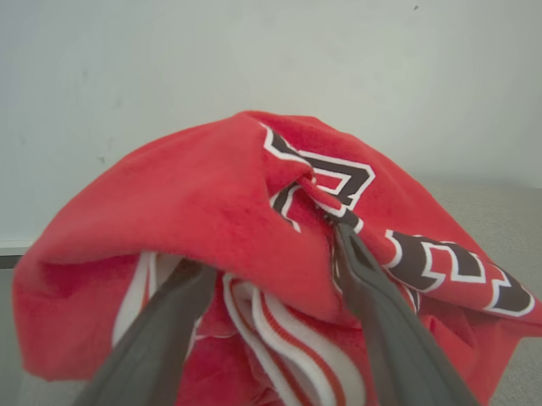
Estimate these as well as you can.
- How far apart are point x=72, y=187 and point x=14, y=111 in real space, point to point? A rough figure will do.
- roughly 12 cm
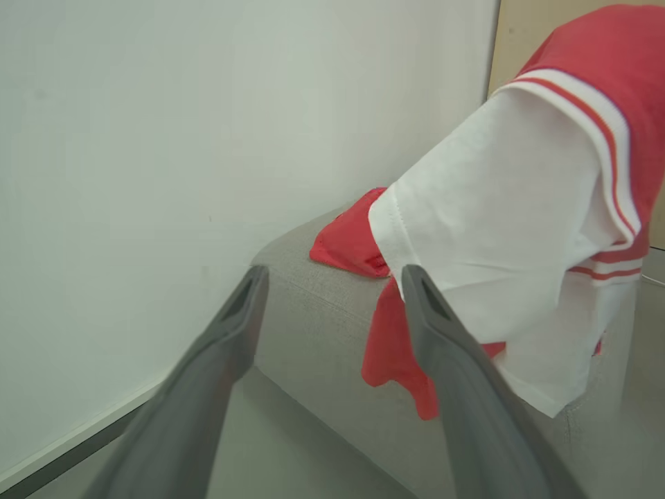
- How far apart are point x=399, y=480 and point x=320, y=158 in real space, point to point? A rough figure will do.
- roughly 66 cm
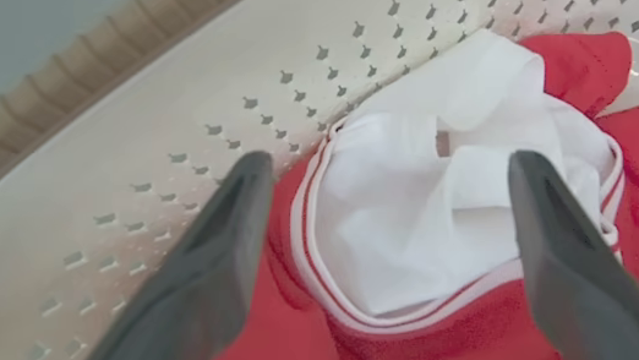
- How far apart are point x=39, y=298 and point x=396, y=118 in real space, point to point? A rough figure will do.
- roughly 12 cm
